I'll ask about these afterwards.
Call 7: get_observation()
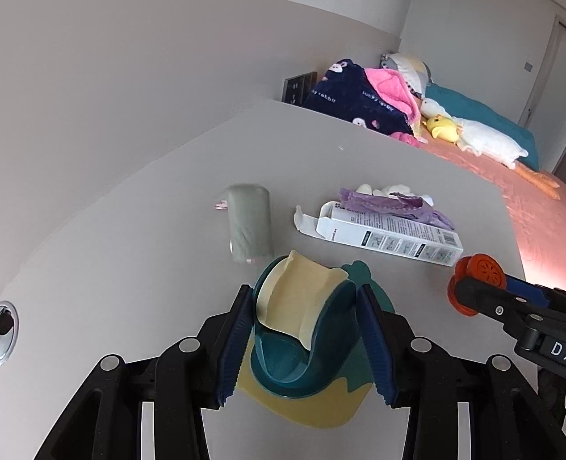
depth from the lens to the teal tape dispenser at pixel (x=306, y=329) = 0.10 m
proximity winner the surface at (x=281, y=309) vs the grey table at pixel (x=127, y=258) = The surface at (x=281, y=309)
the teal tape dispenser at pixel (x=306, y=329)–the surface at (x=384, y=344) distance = 0.04 m
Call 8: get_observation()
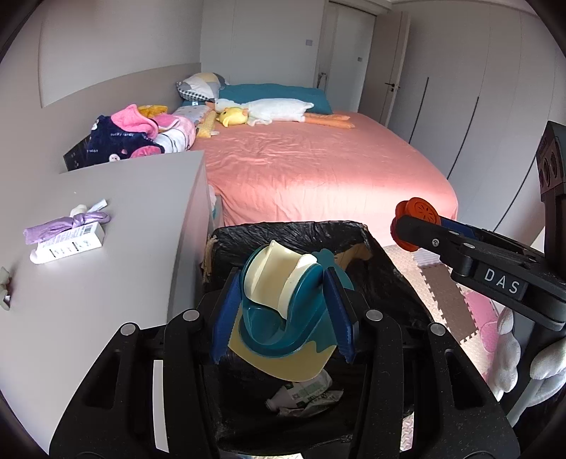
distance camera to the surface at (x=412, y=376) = 0.06 m
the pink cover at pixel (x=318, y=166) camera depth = 1.05 m
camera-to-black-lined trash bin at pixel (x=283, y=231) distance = 0.42 m
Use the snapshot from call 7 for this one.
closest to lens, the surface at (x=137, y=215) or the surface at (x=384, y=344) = The surface at (x=384, y=344)
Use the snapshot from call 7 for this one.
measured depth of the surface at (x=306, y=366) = 0.11 m
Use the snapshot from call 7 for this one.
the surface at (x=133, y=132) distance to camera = 0.27 m
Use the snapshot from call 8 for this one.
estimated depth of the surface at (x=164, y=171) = 0.38 m
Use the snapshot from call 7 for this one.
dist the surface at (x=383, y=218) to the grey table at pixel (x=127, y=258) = 0.24 m
